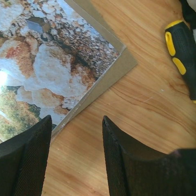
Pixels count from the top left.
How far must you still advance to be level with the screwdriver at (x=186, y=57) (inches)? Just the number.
3.4
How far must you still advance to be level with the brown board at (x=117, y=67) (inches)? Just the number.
3.4
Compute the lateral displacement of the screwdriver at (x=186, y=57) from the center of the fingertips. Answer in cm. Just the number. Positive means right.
12.7
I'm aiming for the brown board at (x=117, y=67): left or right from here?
right
